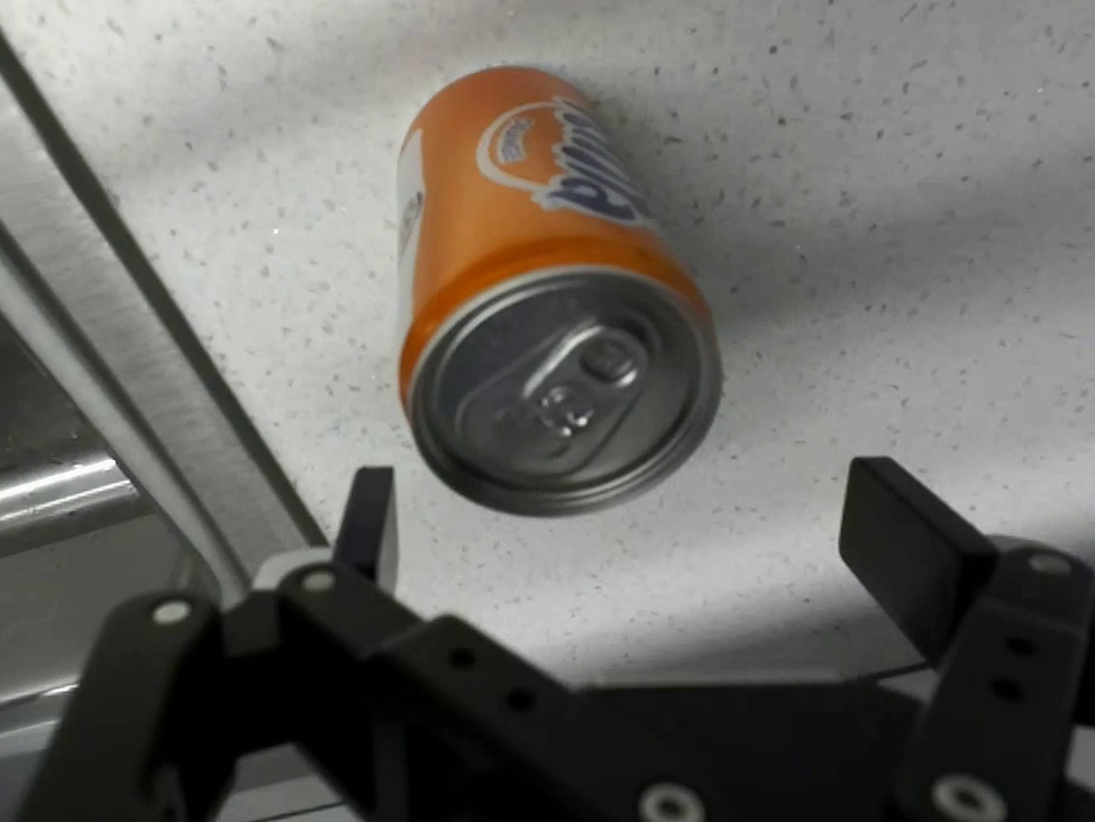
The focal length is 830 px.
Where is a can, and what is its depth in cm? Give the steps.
Pixel: (513, 217)
Opposite edges: (397, 374), (654, 223)
Apparent size = sqrt((654 - 397)^2 + (374 - 223)^2) = 298 px
Physical size: about 5.1 cm
Distance from the camera = focal length * physical size / apparent size = 830 * 5.1 / 298 = 14.2 cm
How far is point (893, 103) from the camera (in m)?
0.220
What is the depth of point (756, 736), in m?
0.087
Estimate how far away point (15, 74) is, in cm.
20.2
